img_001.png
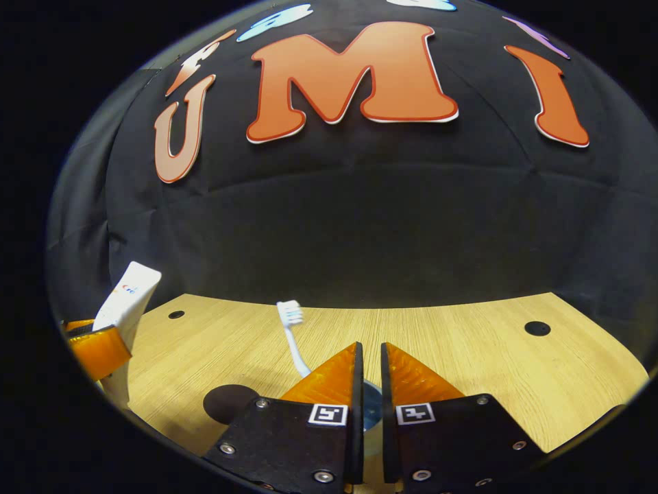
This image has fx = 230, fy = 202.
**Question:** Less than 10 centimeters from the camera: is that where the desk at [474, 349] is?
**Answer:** No.

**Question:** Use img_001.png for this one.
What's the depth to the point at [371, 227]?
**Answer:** Approx. 36.4 centimeters.

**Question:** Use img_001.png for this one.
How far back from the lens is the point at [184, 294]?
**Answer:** Approx. 58.2 centimeters.

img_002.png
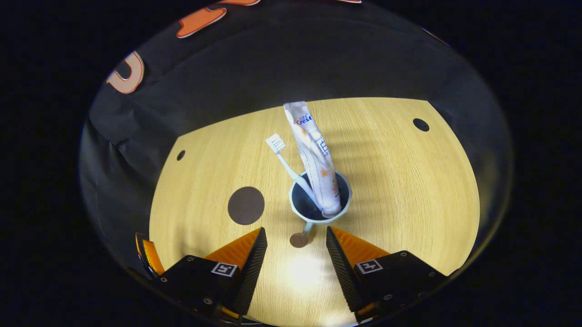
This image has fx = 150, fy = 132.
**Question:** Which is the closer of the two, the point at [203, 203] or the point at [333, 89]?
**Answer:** The point at [203, 203].

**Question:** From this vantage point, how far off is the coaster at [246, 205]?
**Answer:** Approx. 27.4 centimeters.

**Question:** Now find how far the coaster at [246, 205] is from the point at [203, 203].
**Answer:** Approx. 12.8 centimeters.

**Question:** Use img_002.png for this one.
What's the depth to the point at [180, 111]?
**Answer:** Approx. 37.1 centimeters.

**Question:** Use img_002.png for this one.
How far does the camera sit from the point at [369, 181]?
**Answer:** Approx. 24.4 centimeters.

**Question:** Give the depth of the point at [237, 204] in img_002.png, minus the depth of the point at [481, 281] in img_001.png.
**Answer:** -5.9 centimeters.

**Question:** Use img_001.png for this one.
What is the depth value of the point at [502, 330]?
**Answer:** Approx. 25.6 centimeters.

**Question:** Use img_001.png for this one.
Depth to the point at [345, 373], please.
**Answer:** Approx. 10.0 centimeters.

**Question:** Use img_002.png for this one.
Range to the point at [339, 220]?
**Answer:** Approx. 22.4 centimeters.

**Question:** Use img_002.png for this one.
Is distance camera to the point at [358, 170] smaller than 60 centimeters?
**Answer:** Yes.

